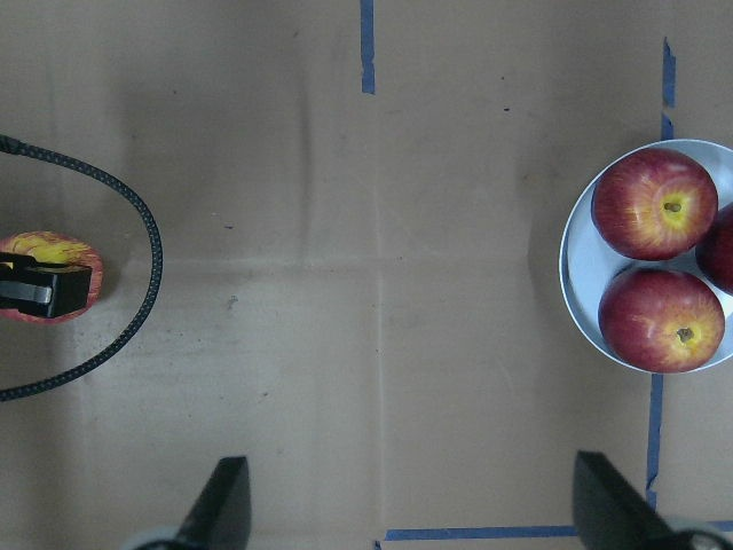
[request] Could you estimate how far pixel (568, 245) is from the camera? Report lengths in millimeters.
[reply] about 412 mm
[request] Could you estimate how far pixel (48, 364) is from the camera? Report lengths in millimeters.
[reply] about 436 mm
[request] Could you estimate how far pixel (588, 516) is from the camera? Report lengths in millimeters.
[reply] about 136 mm
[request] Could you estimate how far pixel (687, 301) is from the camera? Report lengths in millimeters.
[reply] about 356 mm
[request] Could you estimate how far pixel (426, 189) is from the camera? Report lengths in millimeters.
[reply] about 417 mm
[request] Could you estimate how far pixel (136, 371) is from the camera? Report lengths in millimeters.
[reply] about 436 mm
